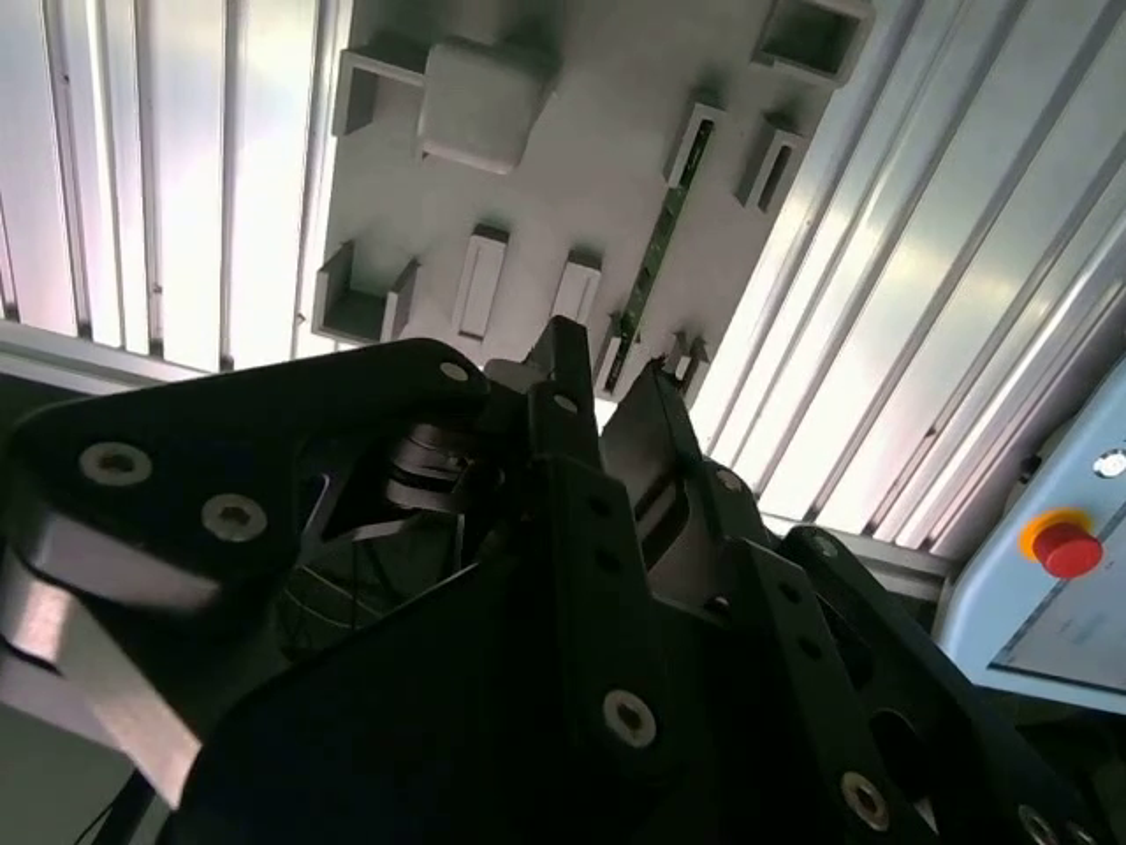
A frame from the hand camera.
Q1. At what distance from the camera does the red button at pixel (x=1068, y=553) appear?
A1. ~36.2 centimeters

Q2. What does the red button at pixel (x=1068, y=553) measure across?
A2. ~3.0 centimeters

